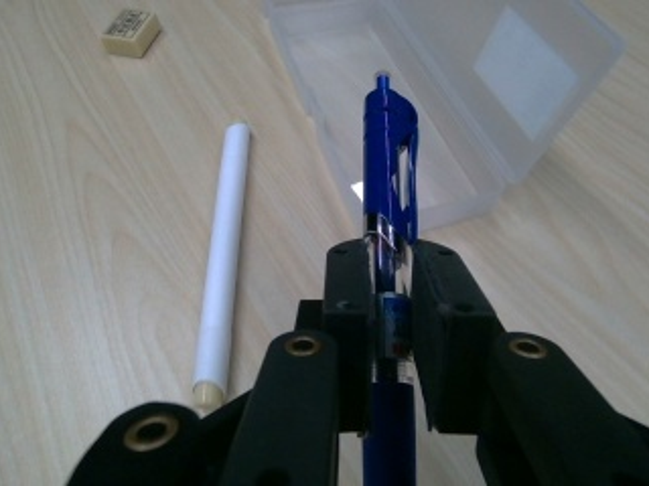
Question: What depth does the camera see the point at column 351, row 231 at? In mm, please. Roughly is fine.
Answer: 211 millimeters

Question: If I drew a straight line from the point at column 264, row 160 to the point at column 205, row 333, how long would it be? In mm, please. Roughly is fine.
Answer: 101 millimeters

Question: The point at column 402, row 156 is less than 200 millimeters from camera, true? Return a boolean.
Answer: true

Question: What's the distance from my viewpoint to the point at column 197, row 264? In mm, please. Roughly is fine.
Answer: 201 millimeters

Question: distance from camera to the point at column 577, row 294? In mm, please. Roughly is fine.
Answer: 192 millimeters

Question: Please give distance of the point at column 351, row 231 from the point at column 384, row 416. In mm, please. Roughly is fine.
Answer: 133 millimeters

